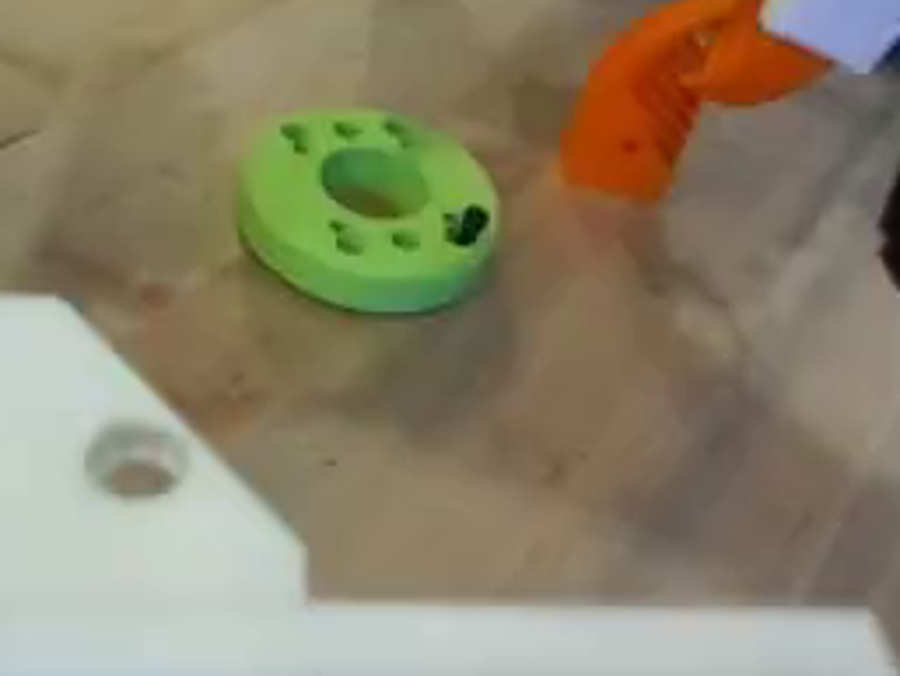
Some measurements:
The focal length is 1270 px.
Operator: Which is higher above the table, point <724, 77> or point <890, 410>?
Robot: Point <724, 77>.
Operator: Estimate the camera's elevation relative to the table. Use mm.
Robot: 282 millimetres.
